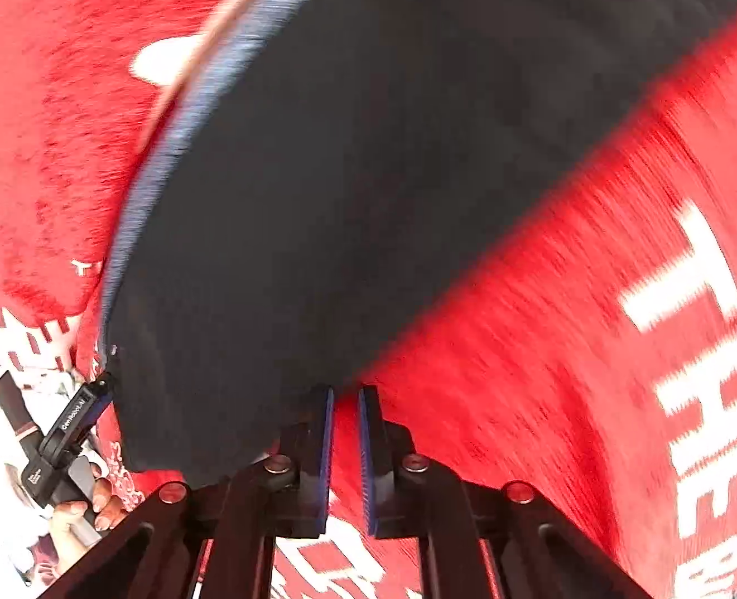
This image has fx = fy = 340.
What's the z-distance of the surface at (x=395, y=96) from the camera, in millimeters? Leave out the unit.
101
Which one is deeper in the image, the surface at (x=78, y=219) or the surface at (x=169, y=158)?
surface at (x=78, y=219)
Which is the more distant of the surface at (x=378, y=108) and the surface at (x=282, y=339)?
surface at (x=282, y=339)
